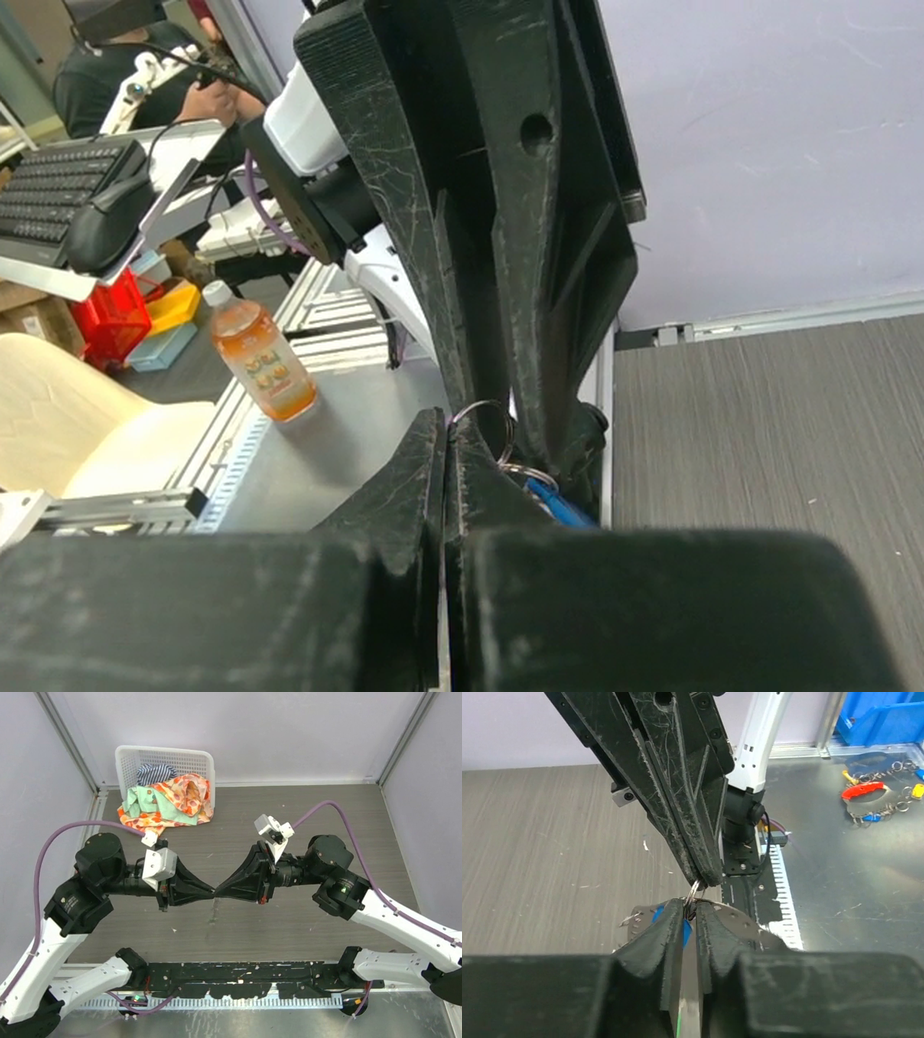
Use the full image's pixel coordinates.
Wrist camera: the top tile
Quick one: depth of pixel x=36, y=103? No need to be exact.
149 inches

Answer this for the image: pixel x=806, y=452 closer to the camera than pixel x=794, y=260? Write 1 for yes and 0 for no.
1

Am I right that pixel x=648, y=431 is closer to the camera than pixel x=62, y=372, or not? Write 1 for yes and 0 for no.
1

In terms of distance from the camera, does pixel x=686, y=252 exceed pixel x=775, y=85? Write 1 for yes and 0 for no.
1

How far apart are pixel x=62, y=372 and pixel x=36, y=103 in real space, point to point? No need to be exact.
121 inches

Based on this photo, what's the distance between pixel x=686, y=252 and pixel x=775, y=85? No need to be exact.
8 inches

What distance is there between pixel x=648, y=431 and pixel x=794, y=260? No need to be exact.
11 inches

